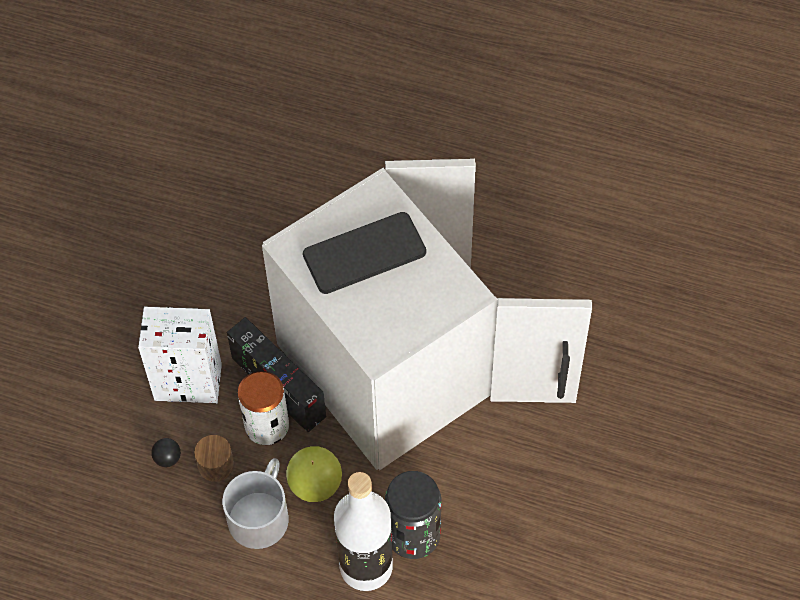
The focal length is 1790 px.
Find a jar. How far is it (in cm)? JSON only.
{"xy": [414, 514], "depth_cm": 243.9}
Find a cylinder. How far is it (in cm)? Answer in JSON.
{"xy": [214, 458], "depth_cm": 259.1}
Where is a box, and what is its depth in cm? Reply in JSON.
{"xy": [180, 354], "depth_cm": 255.1}
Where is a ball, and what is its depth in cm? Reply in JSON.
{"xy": [166, 452], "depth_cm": 260.7}
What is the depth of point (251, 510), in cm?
260.1
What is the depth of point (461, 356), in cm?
250.1
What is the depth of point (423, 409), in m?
2.561
